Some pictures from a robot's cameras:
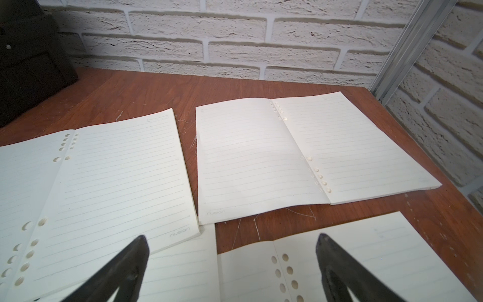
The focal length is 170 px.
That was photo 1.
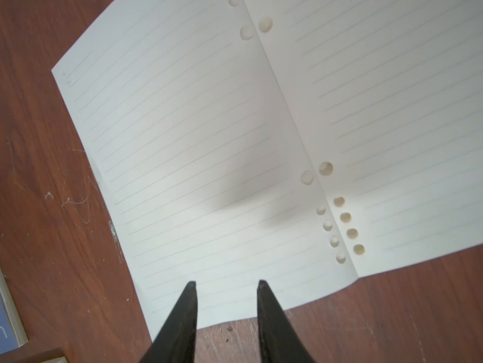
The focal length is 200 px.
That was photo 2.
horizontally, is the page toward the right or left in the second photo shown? Left.
